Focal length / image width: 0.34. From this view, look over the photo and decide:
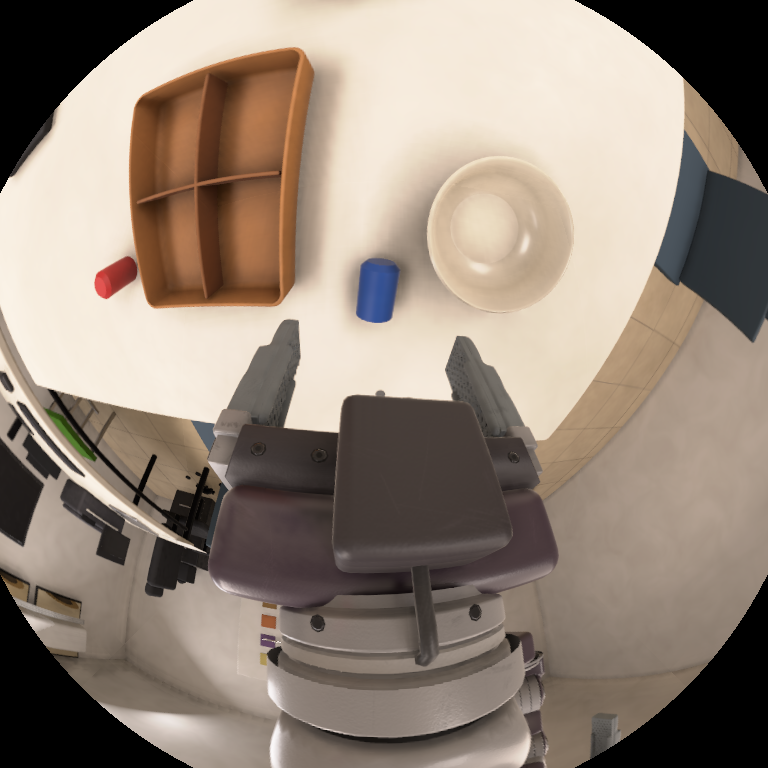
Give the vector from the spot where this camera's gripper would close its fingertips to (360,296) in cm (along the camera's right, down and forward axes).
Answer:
(-1.2, -3.8, 1.8)

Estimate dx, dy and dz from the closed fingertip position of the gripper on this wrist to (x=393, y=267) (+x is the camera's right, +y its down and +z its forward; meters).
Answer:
(0.011, -0.054, 0.004)

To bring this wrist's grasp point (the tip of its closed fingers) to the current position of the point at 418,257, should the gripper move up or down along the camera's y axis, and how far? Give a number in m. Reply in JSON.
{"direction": "up", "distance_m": 0.071}

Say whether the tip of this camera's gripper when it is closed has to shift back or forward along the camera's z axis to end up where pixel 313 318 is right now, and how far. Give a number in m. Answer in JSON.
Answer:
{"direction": "forward", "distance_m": 0.050}

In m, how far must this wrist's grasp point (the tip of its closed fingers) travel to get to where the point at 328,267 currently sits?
0.077

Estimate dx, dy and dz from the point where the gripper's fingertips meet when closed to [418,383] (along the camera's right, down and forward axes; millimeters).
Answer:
(39, 23, 104)

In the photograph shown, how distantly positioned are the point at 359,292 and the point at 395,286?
26 mm

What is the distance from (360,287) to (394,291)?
0.94 inches

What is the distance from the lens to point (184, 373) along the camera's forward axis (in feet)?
0.769

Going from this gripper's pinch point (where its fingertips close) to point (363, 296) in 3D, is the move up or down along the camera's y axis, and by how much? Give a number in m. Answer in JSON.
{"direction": "up", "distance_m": 0.037}

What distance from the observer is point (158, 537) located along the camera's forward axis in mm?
1304

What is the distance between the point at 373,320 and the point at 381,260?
0.144 ft

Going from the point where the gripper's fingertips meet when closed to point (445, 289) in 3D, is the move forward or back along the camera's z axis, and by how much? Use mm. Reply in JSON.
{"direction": "forward", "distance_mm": 38}

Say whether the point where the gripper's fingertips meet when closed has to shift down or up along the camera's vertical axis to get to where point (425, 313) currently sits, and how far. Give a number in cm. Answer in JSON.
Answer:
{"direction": "up", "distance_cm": 3.5}

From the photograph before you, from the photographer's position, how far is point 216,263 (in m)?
0.153

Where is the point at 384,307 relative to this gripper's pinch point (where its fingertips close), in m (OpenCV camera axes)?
(0.005, -0.030, 0.019)

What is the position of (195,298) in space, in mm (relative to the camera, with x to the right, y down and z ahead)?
(-147, -67, 156)

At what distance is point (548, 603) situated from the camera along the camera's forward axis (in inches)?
79.34

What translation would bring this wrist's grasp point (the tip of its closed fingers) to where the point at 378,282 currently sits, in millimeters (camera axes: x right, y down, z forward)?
(1, -43, 5)

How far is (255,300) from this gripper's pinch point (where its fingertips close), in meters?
0.093
